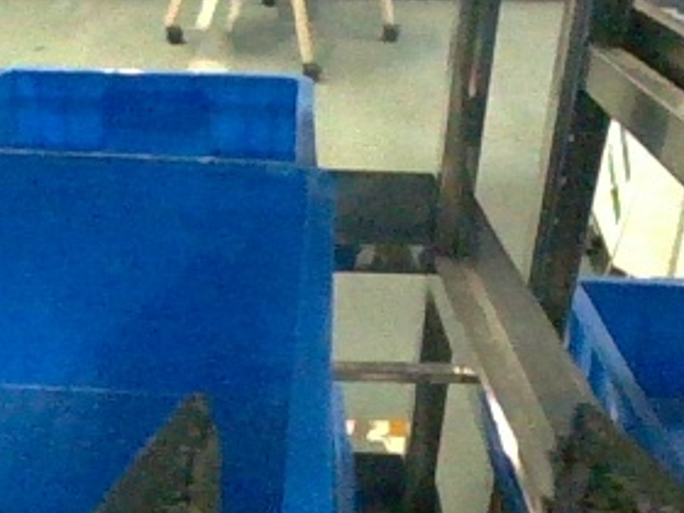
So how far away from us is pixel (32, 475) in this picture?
22.2 inches
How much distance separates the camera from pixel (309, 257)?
18.4 inches
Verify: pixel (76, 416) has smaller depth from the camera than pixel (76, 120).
Yes
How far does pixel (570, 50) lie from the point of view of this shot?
36.5 inches
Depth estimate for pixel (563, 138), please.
38.6 inches
